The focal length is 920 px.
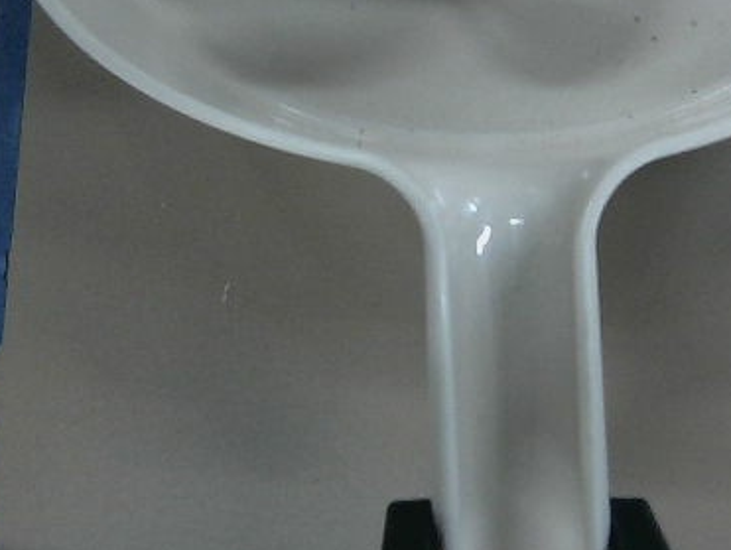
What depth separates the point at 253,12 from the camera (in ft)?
0.744

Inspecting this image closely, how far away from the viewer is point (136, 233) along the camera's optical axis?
0.763ft

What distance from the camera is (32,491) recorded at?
9.23 inches

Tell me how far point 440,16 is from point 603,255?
7.0cm

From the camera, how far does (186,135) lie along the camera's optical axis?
23.2 centimetres

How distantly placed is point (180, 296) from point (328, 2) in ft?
0.265

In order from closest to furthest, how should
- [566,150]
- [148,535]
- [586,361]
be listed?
[586,361] < [566,150] < [148,535]

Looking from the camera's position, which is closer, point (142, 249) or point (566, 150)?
point (566, 150)

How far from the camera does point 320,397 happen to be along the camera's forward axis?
8.82 inches

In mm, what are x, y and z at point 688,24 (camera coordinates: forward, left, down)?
(210, -77, -60)

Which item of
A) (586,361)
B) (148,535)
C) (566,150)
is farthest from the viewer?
(148,535)

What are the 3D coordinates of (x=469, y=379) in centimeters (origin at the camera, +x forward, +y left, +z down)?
(15.8, -1.8, 1.8)

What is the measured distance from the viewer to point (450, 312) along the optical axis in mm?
159

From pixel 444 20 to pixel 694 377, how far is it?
0.104 meters

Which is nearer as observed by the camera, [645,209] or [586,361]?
[586,361]

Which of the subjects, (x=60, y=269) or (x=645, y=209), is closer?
(x=645, y=209)

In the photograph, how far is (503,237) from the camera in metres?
0.161

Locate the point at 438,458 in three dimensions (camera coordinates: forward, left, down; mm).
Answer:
(152, -12, 30)

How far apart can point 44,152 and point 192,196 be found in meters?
0.040

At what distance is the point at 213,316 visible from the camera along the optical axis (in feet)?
0.751

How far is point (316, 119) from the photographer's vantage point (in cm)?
22.4

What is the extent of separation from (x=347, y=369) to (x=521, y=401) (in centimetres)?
7.3

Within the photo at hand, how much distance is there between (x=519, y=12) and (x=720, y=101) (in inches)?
2.05
